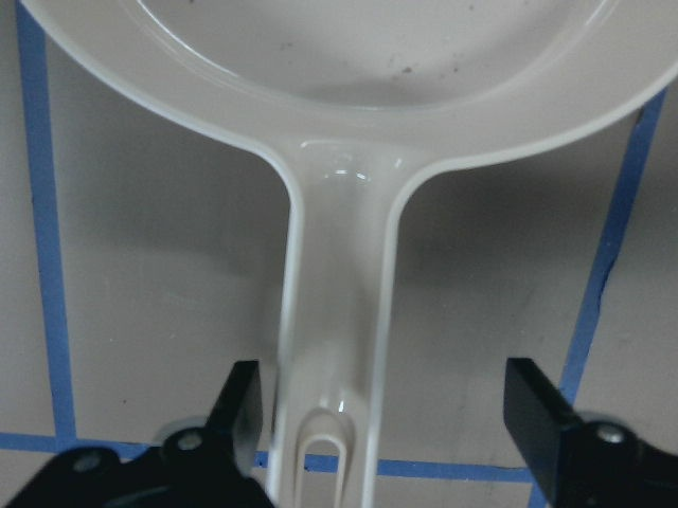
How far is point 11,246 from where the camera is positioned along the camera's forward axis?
206 mm

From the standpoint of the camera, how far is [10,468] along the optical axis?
24.1cm

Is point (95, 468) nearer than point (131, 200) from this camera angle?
Yes

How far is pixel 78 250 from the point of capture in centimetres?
20.8

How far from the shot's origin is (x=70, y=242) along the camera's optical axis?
8.13 inches

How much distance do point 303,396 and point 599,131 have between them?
156mm

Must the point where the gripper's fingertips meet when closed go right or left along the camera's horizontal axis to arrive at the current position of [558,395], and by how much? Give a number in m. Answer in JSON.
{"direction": "right", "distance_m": 0.041}

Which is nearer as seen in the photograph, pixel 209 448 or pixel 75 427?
pixel 209 448

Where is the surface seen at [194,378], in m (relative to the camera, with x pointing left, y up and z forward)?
(0.071, -0.058, 0.228)

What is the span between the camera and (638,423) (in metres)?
0.244

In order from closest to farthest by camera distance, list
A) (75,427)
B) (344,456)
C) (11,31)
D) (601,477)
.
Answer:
1. (601,477)
2. (344,456)
3. (11,31)
4. (75,427)

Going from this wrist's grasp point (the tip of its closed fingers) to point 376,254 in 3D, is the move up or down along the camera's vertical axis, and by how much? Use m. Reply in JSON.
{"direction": "up", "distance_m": 0.038}

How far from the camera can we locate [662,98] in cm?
19.6

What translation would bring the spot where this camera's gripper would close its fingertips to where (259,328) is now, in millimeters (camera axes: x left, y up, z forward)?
(51, 5, 62)

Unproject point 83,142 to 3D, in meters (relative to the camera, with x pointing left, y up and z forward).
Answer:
(0.104, 0.043, 0.194)

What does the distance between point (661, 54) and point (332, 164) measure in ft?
0.331

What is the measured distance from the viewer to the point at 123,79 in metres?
0.134

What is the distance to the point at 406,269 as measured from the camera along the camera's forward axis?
21.4 cm

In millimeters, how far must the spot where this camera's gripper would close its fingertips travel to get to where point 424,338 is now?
70

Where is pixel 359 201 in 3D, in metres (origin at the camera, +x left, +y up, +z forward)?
(-0.004, 0.015, 0.148)

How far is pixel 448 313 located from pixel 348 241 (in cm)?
9.1

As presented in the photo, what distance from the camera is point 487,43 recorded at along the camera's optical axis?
0.601ft

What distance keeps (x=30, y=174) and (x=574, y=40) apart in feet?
0.706

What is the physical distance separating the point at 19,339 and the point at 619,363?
27.4 centimetres

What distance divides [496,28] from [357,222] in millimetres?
96

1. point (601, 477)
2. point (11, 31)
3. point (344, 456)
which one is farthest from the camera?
point (11, 31)
